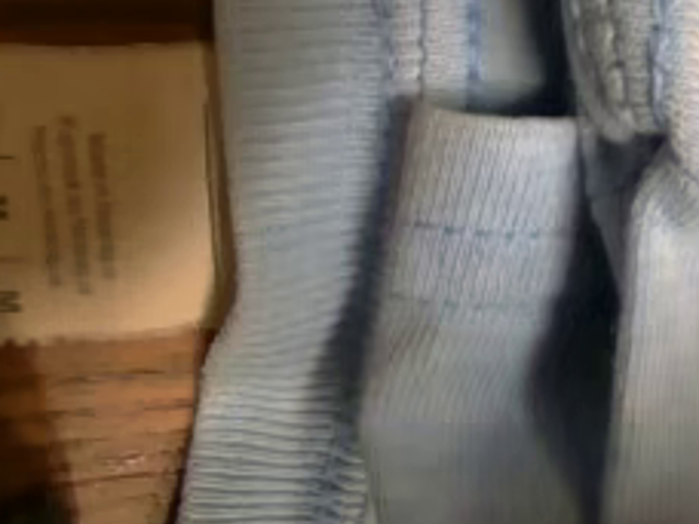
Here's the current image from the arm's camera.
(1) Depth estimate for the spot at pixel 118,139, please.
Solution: 8.6 centimetres
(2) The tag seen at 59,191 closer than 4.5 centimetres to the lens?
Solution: no
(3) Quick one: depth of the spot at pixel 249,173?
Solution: 8.8 centimetres
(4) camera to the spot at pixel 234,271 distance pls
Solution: 9.2 centimetres
